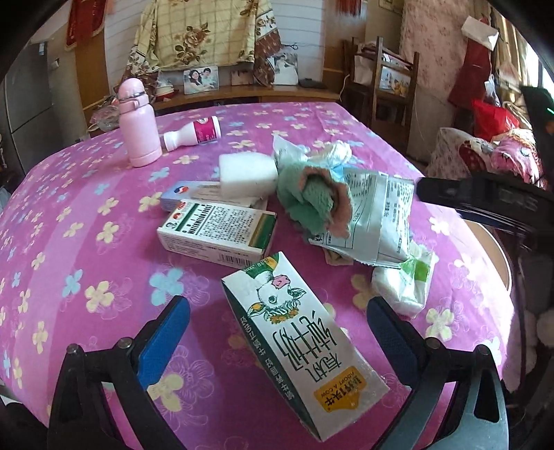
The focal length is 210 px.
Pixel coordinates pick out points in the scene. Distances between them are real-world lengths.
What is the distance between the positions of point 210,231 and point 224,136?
305mm

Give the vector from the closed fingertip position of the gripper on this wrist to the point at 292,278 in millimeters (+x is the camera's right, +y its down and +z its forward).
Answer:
(10, -9, 2)

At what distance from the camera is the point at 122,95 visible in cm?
21.8

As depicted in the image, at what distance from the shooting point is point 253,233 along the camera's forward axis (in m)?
0.17

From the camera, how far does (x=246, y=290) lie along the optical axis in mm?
127

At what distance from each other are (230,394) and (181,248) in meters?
0.13

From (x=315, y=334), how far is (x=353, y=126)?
55.0cm

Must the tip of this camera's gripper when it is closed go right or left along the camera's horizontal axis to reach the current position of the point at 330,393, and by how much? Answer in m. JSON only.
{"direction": "right", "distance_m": 0.028}

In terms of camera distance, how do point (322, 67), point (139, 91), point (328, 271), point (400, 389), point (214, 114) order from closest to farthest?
point (400, 389) < point (328, 271) < point (139, 91) < point (214, 114) < point (322, 67)

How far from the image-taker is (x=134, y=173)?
0.992 ft

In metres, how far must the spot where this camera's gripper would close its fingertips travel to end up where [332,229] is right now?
0.06

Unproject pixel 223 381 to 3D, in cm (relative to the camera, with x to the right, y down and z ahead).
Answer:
(-3.6, 9.7, 11.7)

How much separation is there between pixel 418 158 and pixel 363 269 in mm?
1713

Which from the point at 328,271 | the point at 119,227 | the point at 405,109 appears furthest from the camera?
the point at 405,109

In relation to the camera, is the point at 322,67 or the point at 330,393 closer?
the point at 330,393

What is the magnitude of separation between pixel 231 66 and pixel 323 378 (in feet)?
5.73

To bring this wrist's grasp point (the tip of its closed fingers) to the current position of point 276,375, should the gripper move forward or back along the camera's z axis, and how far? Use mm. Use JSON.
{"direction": "back", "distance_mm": 34}

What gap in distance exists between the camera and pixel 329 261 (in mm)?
189

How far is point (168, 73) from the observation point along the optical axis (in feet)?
3.40

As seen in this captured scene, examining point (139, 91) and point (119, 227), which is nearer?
point (119, 227)

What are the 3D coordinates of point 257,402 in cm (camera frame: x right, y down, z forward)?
(-1.3, 10.8, 10.9)

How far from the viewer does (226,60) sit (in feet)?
3.51

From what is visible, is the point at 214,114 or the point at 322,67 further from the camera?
the point at 322,67

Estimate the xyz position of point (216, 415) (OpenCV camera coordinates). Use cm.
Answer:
(-4.0, 11.7, 9.9)

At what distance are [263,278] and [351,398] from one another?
0.09 m

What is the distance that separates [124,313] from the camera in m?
0.14

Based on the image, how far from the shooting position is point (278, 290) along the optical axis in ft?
0.41
